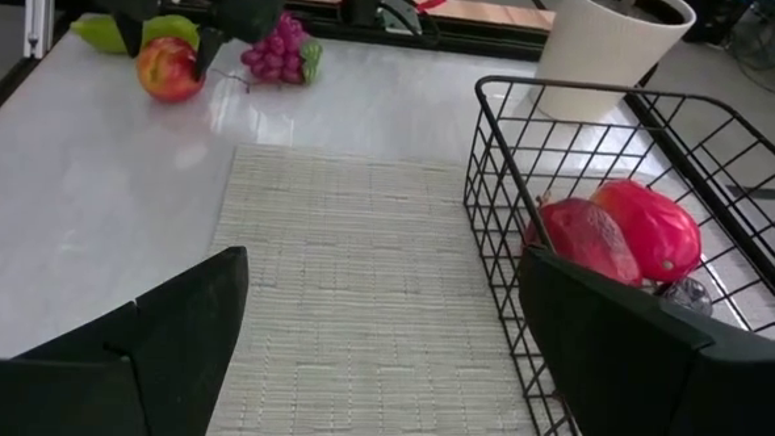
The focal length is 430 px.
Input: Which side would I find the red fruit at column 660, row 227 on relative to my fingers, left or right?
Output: Hmm, right.
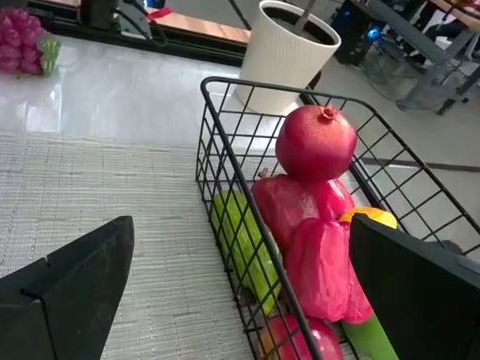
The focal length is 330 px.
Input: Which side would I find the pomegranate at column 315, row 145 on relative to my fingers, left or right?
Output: Hmm, right.
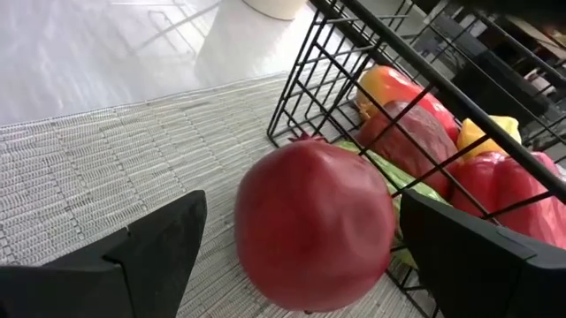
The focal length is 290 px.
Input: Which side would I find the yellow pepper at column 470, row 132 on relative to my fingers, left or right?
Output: Hmm, right.
